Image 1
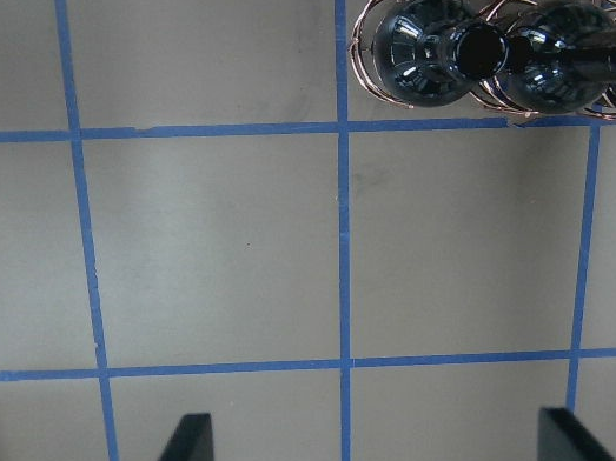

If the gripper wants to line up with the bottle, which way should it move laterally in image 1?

right

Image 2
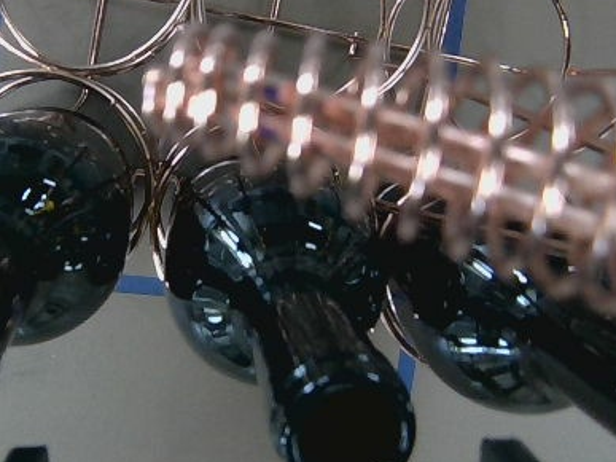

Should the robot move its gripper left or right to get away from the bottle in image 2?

right

